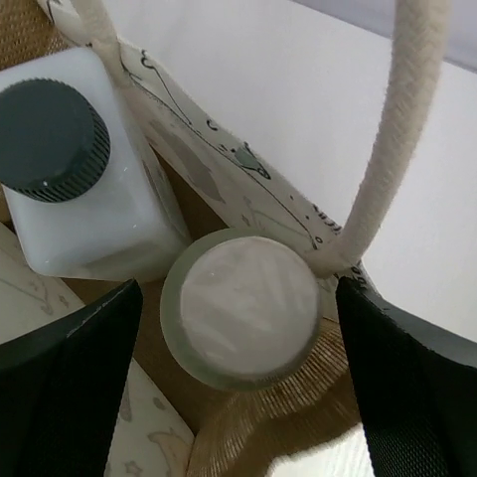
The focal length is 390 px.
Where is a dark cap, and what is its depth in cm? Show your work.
Location: (44, 138)
Endpoints: (2, 182), (85, 99)
Apparent size = sqrt((85 - 2)^2 + (182 - 99)^2) = 117 px
True size ≈ 3.4 cm
Distance from the camera = focal length * true size / apparent size = 390 * 3.4 / 117 = 11.3 cm
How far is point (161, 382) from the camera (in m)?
0.276
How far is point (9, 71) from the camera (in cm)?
12.4
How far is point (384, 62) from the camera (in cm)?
31.7
